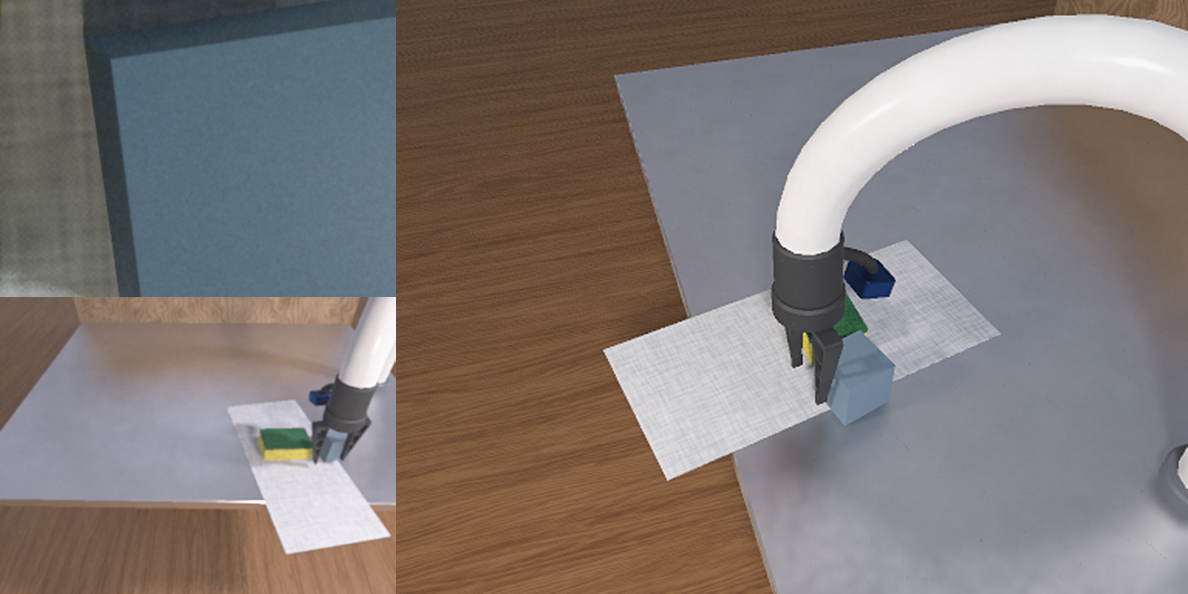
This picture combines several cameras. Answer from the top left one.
Under 10 cm from the camera, the spot at pixel (323, 51)?
Answer: Yes.
Under 6 cm from the camera, the spot at pixel (21, 6)?
Answer: No.
Under 16 cm from the camera, the block at (345, 222)?
Answer: Yes.
Under 10 cm from the camera, the spot at pixel (177, 257)?
Answer: Yes.
Under 20 cm from the camera, the spot at pixel (340, 124)?
Answer: Yes.
Under 20 cm from the camera, the spot at pixel (275, 202)?
Answer: Yes.
Tell me the distance from the camera to the spot at pixel (70, 214). Report lengths in centimeters. Tell me briefly.
Answer: It's roughly 12.7 cm from the lens.
depth of the spot at pixel (2, 3)
Report lengths in centimeters. Tell me briefly.
Answer: About 11.4 cm from the camera.
